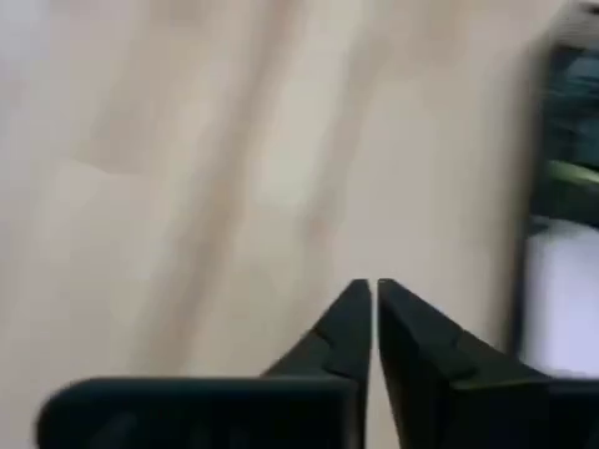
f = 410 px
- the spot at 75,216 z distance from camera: 21 centimetres
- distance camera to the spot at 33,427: 19 centimetres
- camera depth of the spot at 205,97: 22 centimetres
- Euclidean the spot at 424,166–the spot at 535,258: 8 centimetres
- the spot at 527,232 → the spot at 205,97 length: 19 centimetres
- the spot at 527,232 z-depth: 21 centimetres
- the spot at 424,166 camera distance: 22 centimetres
